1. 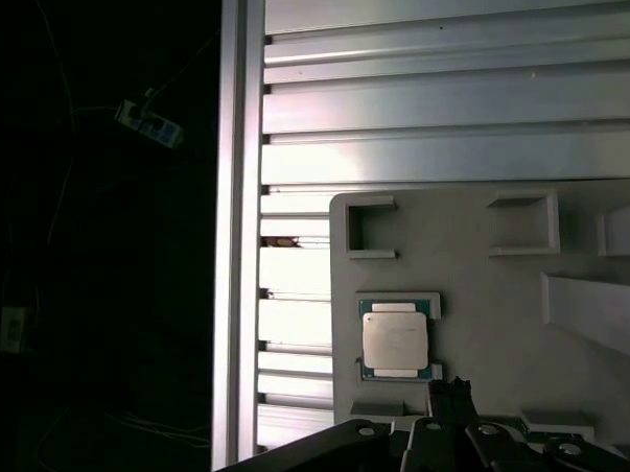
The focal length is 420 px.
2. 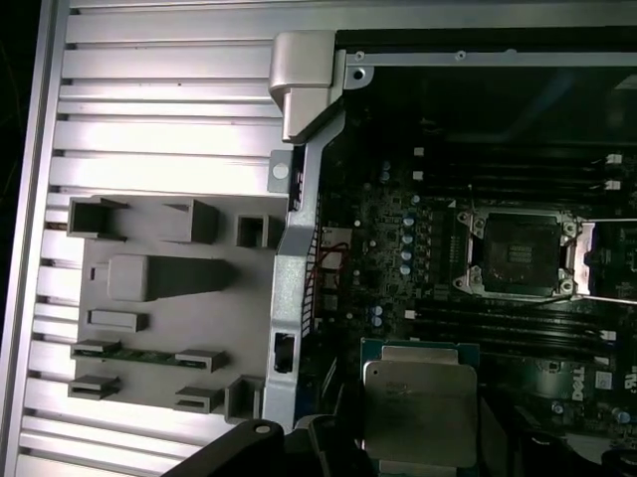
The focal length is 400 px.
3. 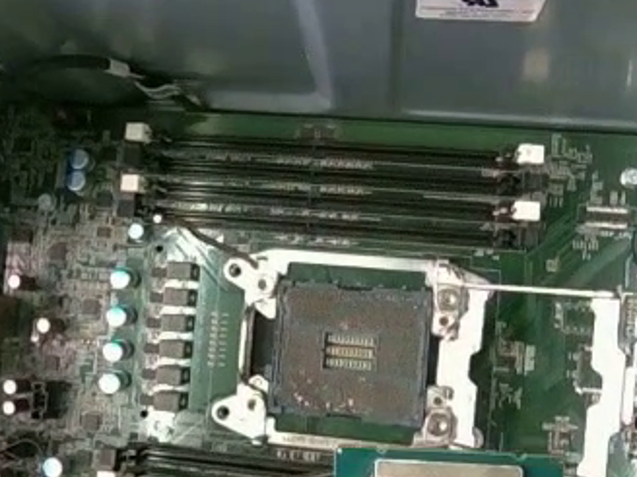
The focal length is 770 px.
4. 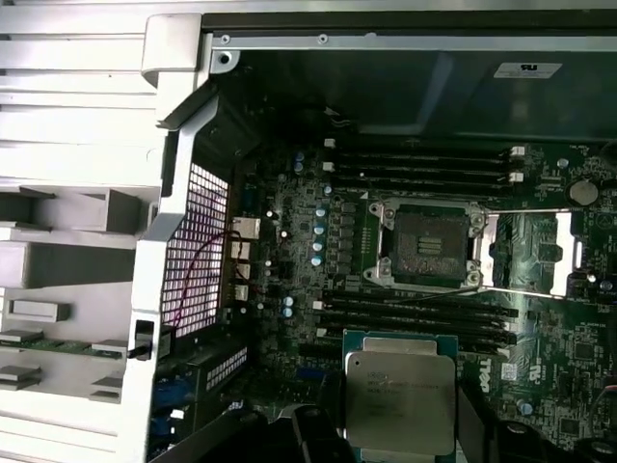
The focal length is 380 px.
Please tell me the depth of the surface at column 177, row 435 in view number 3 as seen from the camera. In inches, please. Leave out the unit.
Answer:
11.3
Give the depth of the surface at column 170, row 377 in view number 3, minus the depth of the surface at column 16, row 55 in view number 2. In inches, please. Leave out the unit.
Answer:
-6.4
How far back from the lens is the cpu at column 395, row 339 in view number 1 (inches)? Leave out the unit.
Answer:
10.7
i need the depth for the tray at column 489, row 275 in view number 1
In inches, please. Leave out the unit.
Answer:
10.8
